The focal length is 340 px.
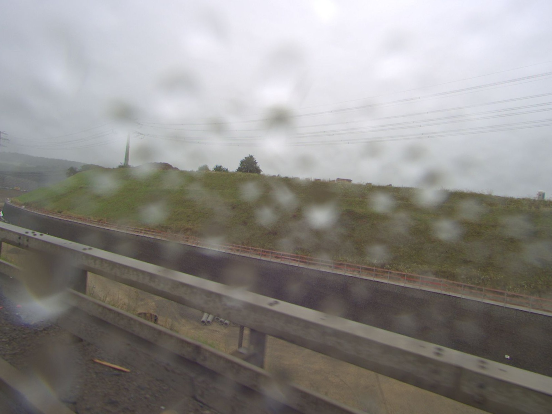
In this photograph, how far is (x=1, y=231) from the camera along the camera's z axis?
3803 millimetres

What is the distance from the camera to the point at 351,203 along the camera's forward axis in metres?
56.4

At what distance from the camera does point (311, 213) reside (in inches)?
2241

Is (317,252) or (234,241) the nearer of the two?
(317,252)

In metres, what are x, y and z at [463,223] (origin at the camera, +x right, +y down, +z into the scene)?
(24.63, 2.07, 44.06)

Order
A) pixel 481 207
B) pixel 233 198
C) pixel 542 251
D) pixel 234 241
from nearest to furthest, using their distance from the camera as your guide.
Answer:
pixel 542 251 → pixel 481 207 → pixel 234 241 → pixel 233 198

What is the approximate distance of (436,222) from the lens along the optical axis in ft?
149

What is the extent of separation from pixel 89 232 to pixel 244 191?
123 feet

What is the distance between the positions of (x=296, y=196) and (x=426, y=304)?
34.0 metres

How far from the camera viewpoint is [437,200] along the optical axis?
53530mm

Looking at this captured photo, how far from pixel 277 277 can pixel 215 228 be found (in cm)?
2047

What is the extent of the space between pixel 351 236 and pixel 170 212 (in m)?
43.2

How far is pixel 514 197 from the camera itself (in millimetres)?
48298

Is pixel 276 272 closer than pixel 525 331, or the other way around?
pixel 525 331

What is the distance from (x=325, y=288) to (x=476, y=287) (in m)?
16.3

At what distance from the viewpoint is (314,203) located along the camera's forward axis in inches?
2352

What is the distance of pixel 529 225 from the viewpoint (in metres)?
40.5

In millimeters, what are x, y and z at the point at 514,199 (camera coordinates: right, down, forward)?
(34650, -1054, 48575)

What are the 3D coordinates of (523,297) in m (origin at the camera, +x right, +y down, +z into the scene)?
(24.07, 8.42, 32.21)

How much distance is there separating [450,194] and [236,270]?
35.7 meters

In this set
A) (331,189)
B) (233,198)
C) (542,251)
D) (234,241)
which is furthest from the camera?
(233,198)

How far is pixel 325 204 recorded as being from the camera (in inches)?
2295
